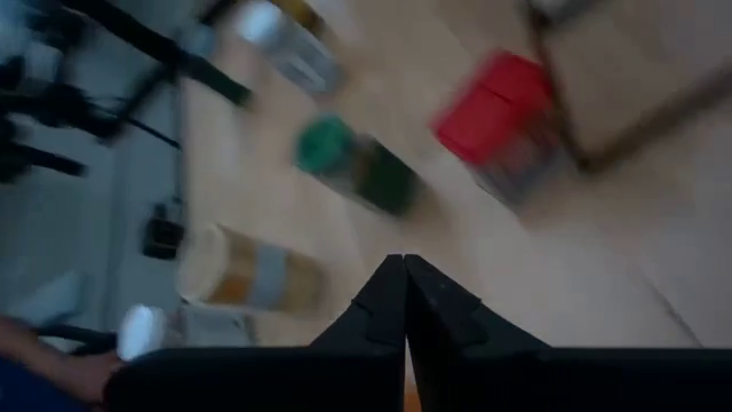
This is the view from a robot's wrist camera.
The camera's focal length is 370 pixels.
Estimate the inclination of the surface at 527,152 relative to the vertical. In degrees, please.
1 deg
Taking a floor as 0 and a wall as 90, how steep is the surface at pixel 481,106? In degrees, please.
1 deg
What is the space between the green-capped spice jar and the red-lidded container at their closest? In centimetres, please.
4.9cm
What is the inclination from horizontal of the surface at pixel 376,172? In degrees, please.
89 deg
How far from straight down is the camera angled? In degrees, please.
41 deg
